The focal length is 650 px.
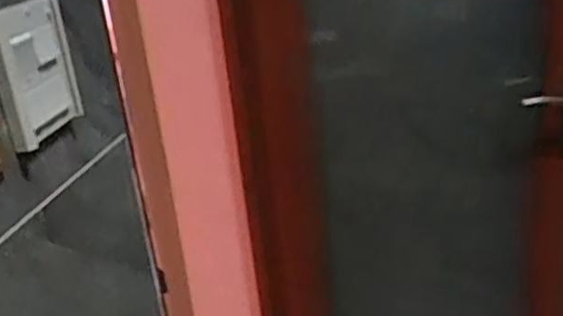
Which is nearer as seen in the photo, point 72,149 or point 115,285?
point 72,149

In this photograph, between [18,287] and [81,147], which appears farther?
[81,147]

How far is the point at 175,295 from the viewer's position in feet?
4.922

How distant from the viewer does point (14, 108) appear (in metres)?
0.454

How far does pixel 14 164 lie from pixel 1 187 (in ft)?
0.087

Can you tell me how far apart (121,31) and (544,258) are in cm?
97.5

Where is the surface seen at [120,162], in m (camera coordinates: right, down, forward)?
(-0.160, 0.004, 0.640)

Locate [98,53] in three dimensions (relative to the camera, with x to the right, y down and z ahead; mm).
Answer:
(-170, -97, 604)

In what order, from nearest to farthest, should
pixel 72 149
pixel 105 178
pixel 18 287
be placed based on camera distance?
pixel 18 287, pixel 72 149, pixel 105 178

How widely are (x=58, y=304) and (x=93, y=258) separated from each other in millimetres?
70

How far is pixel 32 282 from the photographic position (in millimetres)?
483

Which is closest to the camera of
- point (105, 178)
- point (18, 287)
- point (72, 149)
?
point (18, 287)

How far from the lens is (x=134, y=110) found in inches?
58.12

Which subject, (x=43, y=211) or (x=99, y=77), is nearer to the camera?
(x=43, y=211)

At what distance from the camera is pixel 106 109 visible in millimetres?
617

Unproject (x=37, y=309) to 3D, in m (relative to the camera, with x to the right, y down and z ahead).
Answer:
(-0.189, 0.117, 0.487)

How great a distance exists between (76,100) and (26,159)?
8.1cm

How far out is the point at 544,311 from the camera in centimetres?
140.1

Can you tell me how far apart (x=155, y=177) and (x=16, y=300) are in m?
1.029

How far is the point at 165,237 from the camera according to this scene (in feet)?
4.858

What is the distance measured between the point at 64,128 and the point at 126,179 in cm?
13.2

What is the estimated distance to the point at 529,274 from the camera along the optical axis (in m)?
1.292

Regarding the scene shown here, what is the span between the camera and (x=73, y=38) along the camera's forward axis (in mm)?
532
